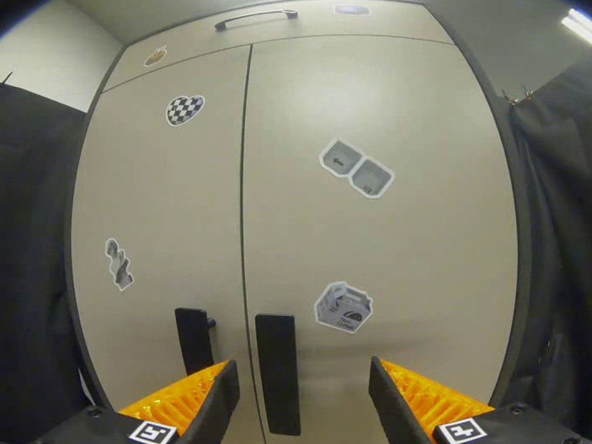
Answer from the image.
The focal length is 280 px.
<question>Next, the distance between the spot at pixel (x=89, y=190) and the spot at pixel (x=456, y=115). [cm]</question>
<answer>44.2 cm</answer>
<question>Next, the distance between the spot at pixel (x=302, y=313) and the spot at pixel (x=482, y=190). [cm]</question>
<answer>20.5 cm</answer>
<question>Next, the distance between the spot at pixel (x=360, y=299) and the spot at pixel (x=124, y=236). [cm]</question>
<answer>26.0 cm</answer>
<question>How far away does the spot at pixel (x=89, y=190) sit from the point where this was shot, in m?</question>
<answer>0.284 m</answer>
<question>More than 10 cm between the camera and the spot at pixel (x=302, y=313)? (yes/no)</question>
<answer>Yes</answer>
